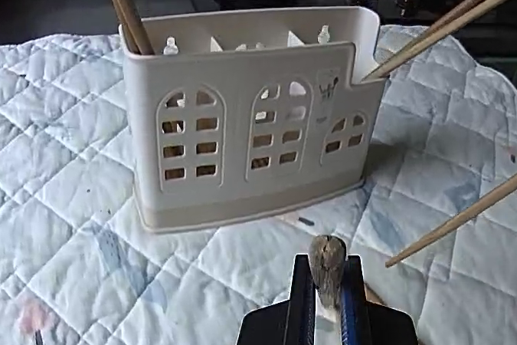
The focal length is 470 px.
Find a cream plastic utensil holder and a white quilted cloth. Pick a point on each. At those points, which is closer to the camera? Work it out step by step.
Cream plastic utensil holder: pixel (253, 120), depth ~ 30.6 cm
White quilted cloth: pixel (27, 290), depth ~ 26.4 cm
Compare the depths: 26.4 < 30.6
Closer to the camera: white quilted cloth
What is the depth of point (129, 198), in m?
0.352
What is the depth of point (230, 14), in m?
0.319
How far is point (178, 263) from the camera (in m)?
0.313
